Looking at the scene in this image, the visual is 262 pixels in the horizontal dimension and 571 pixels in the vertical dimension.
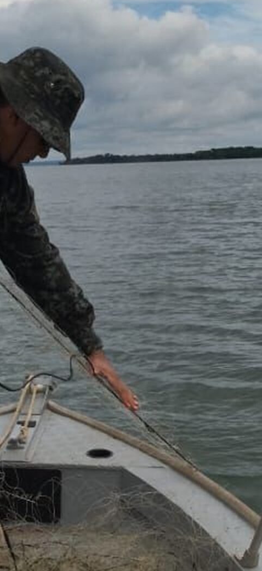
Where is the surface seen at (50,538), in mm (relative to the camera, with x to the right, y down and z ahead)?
(-330, 1033, 3391)

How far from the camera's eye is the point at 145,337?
11.9 meters

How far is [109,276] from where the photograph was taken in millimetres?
17665

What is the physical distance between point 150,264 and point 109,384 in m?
16.2

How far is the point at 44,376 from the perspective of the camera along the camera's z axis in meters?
5.42

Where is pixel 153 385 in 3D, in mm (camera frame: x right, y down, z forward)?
(251, 1115, 9307)

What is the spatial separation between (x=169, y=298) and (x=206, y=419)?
6947 mm

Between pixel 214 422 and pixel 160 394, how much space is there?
3.54 feet

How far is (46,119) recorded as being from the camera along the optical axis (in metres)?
2.64

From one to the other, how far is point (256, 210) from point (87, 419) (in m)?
30.2

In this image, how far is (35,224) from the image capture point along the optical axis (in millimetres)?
3190

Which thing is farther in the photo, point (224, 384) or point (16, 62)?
point (224, 384)

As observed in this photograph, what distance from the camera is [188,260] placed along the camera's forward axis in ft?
64.6

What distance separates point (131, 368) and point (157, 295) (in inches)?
205

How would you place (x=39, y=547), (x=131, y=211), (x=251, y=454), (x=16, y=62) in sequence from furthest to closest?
(x=131, y=211) → (x=251, y=454) → (x=39, y=547) → (x=16, y=62)

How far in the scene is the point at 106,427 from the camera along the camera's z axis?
4481mm

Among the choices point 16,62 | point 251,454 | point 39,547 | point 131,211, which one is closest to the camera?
point 16,62

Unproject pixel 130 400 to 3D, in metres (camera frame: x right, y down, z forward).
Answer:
(0.00, 0.45, 3.26)

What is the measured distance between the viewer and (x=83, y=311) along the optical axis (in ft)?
11.1

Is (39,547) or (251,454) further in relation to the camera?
(251,454)

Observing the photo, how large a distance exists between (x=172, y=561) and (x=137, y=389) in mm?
6040

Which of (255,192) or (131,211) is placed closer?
(131,211)

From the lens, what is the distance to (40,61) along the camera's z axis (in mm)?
2691
